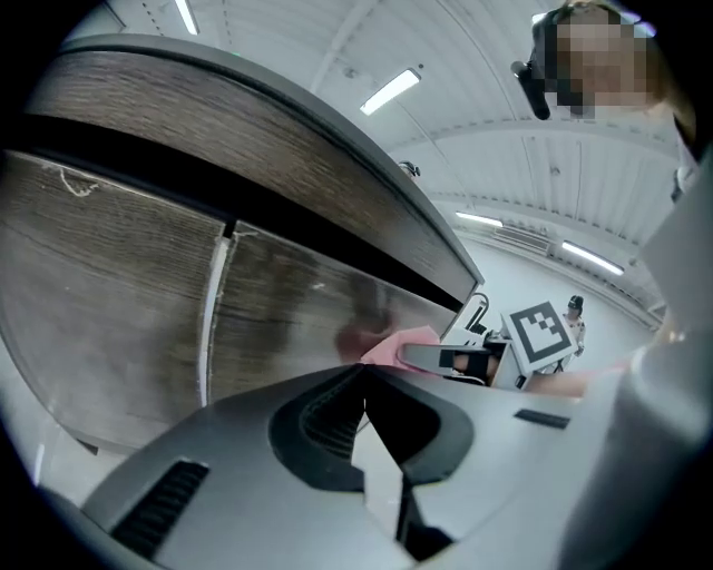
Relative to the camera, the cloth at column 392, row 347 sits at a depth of 21 cm.
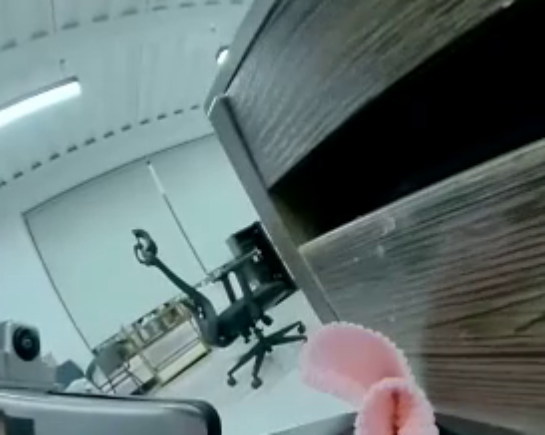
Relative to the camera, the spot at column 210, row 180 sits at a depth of 443 cm.
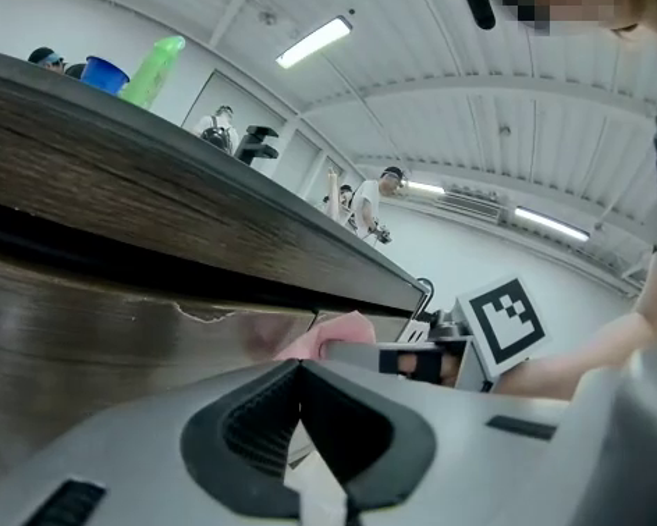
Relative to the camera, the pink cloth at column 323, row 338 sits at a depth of 20 cm.
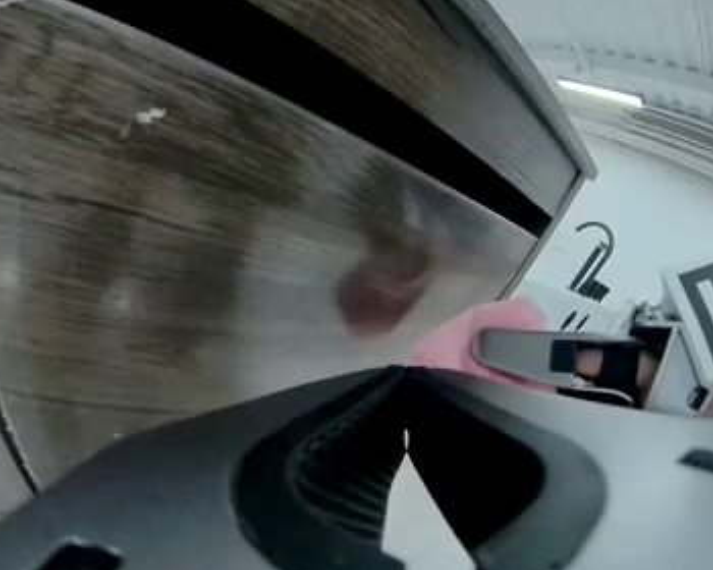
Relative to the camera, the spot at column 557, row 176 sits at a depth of 21 cm.
